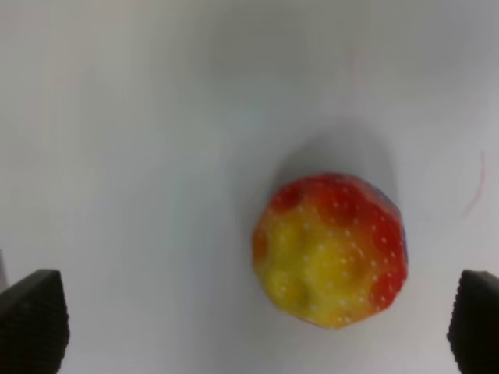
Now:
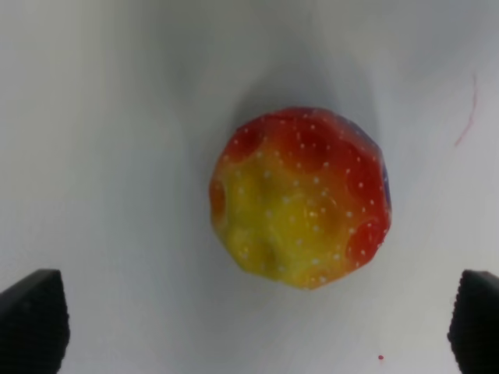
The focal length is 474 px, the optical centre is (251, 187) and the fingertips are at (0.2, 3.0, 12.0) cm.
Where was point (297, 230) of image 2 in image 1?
[329, 274]
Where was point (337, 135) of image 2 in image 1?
[365, 197]
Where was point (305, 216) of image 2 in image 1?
[336, 262]
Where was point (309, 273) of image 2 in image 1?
[337, 313]
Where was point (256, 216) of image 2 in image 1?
[294, 260]
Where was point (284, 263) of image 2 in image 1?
[316, 302]
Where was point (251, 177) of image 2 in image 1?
[292, 227]
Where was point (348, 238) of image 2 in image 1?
[372, 285]
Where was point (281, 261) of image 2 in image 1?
[313, 300]
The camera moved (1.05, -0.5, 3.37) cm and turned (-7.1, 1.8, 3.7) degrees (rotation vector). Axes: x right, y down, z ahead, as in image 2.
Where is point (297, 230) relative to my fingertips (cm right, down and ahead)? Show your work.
Match in image 1: (329, 274)
Lens distortion: small
Corrected for the turn = (329, 274) rotated by (7.1, -1.8, -3.7) degrees = (316, 209)
Disparity in y = 209 - 230 = -21 px
Pixels from centre = 209 - 187 = 22 px
Depth = (focal length * move down - pixels from centre * move ahead) / disparity = (474 * (-0.5) - 22 * 3.37) / (-21) = (-237 - 74.14) / (-21) = -311.14 / (-21) = 14.8 cm
Right of the camera = (x - centre x) * depth / focal length = (297 - 251) * 14.8 / 474 = 1.4 cm
Down from the camera = (y - centre y) * depth / focal length = (230 - 187) * 14.8 / 474 = 1.3 cm
Offset = (right, down, depth) - fingertips = (1.4, 1.3, 14.8) - (0.2, 3.0, 12.0) = (1.2, -1.7, 2.8) cm
Is that point where the fingertips would close? no
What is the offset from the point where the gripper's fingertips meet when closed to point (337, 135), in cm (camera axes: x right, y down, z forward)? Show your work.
Match in image 1: (365, 197)
Lens distortion: small
Corrected for the turn = (365, 197) rotated by (7.1, -1.8, -3.7) degrees = (348, 131)
Disparity in x = 348 - 337 = 11 px
Pixels from centre = 348 - 251 = 97 px
Depth = (focal length * move right - pixels from centre * move ahead) / disparity = (474 * 1.05 - 97 * 3.37) / 11 = (497.7 - 326.89) / 11 = 170.81 / 11 = 15.5 cm
Right of the camera = (x - centre x) * depth / focal length = (337 - 251) * 15.5 / 474 = 2.8 cm
Down from the camera = (y - centre y) * depth / focal length = (135 - 187) * 15.5 / 474 = -1.7 cm
Offset = (right, down, depth) - fingertips = (2.8, -1.7, 15.5) - (0.2, 3.0, 12.0) = (2.6, -4.7, 3.5) cm
Is that point where the fingertips would close? no
